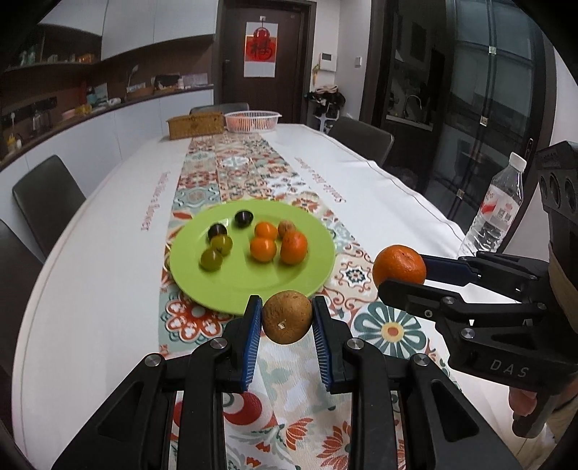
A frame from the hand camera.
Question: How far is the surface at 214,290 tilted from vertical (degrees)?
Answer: about 69°

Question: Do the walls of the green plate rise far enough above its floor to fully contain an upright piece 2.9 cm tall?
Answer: no

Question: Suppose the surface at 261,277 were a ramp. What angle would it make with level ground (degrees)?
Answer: about 1°

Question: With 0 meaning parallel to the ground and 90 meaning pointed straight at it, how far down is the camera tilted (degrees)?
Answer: about 38°

